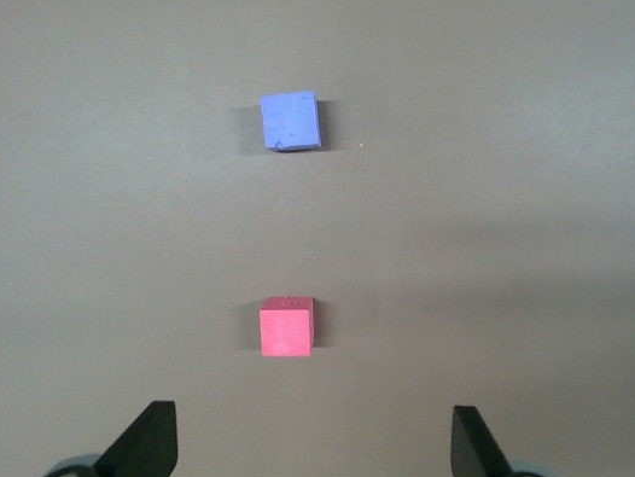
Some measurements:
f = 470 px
What depth would a depth sensor at the camera report for pixel (280, 426)? Use mm.
Answer:
646 mm, roughly.
Say the depth of pixel (397, 192). Use mm.
Answer:
Around 595 mm.
Find the distance between pixel (373, 50) and the camera. Use mm.
Answer:
Maybe 574 mm.
How much distance separates the camera from pixel (164, 344)? Use mm.
Answer:
The depth is 641 mm.
Compute the depth of pixel (21, 175) in camera coordinates. Use mm.
Answer:
Pixel (21, 175) sits about 621 mm away.
